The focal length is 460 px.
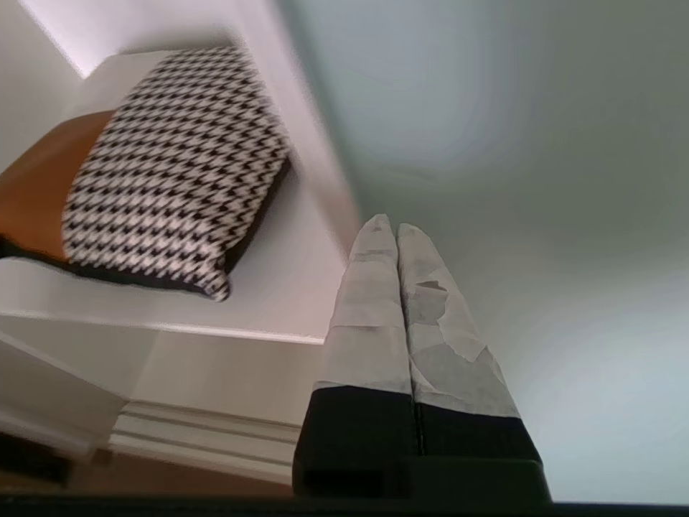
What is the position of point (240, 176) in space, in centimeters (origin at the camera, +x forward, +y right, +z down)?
(52.1, -11.5, -9.2)

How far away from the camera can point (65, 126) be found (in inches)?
24.88

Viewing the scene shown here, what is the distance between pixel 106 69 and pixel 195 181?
15.46 inches

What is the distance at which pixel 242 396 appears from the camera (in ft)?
3.297

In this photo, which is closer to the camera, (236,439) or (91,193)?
(91,193)

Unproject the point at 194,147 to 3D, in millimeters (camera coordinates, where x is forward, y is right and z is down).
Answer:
(542, -173, -129)

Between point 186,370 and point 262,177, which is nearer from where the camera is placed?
point 262,177

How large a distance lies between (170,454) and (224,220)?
0.738 meters

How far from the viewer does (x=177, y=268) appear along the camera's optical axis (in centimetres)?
48.9

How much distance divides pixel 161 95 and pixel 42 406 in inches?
25.88

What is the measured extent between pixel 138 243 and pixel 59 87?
538mm

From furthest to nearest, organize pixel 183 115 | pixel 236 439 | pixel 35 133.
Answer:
pixel 236 439 → pixel 35 133 → pixel 183 115

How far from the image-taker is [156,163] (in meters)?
0.531

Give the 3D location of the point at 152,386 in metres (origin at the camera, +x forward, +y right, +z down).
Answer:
(1.082, -0.446, 0.299)

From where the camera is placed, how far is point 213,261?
461 mm

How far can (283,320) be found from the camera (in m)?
0.523

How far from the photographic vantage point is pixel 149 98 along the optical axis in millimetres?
622

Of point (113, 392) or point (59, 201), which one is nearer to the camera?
point (59, 201)

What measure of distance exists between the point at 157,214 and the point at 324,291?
0.199 m

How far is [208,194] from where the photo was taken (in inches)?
19.53

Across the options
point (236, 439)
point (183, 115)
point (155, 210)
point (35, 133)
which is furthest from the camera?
point (236, 439)

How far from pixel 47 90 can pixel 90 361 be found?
53.0 centimetres

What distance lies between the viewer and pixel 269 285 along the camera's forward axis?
0.555m
